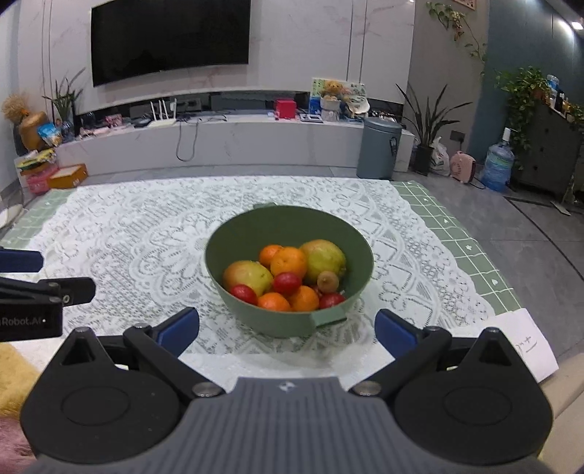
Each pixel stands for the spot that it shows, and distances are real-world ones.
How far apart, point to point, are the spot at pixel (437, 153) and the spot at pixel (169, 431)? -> 2.347m
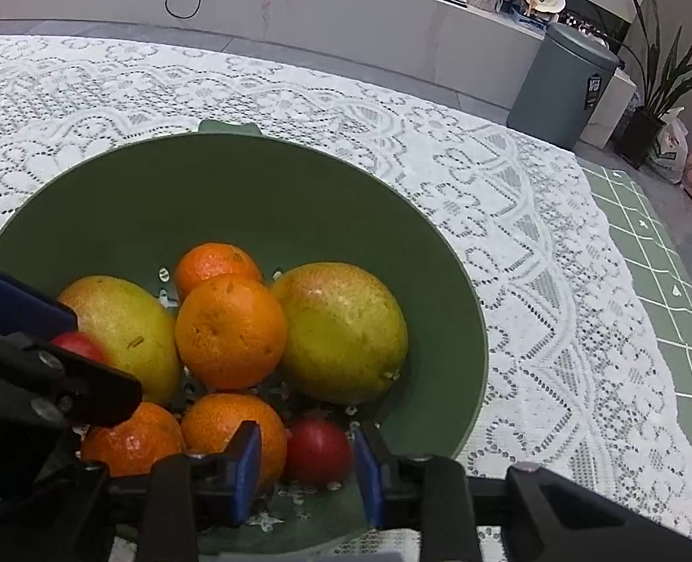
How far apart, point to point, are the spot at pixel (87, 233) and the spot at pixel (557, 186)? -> 0.434m
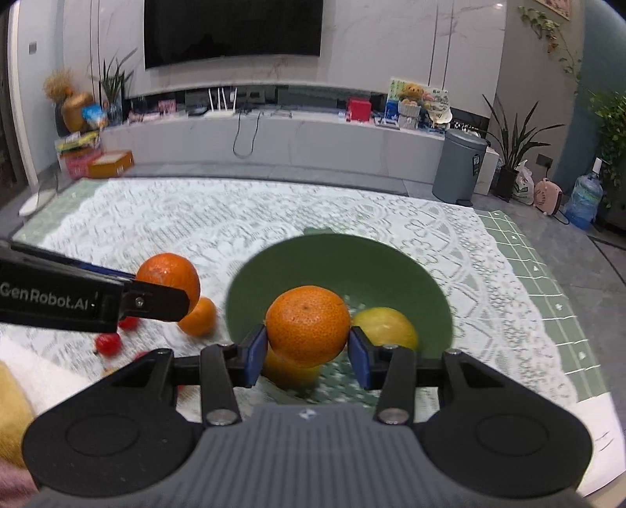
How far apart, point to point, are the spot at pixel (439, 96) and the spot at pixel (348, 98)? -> 0.610m
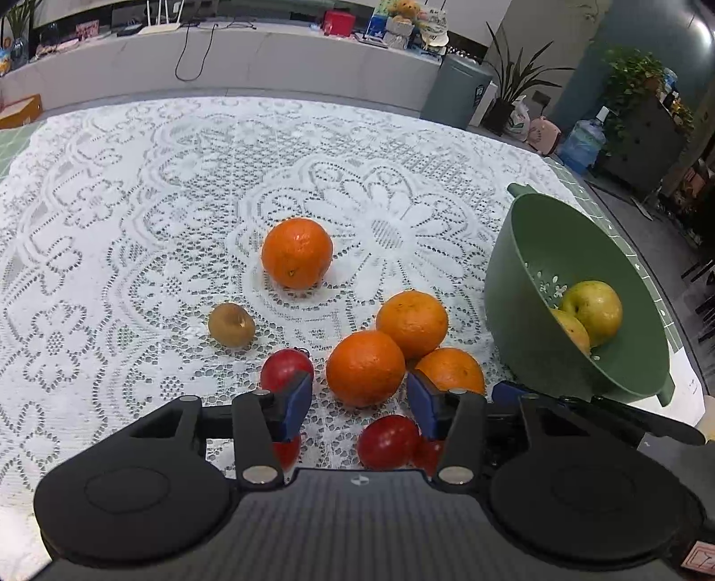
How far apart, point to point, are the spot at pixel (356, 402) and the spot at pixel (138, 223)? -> 0.220m
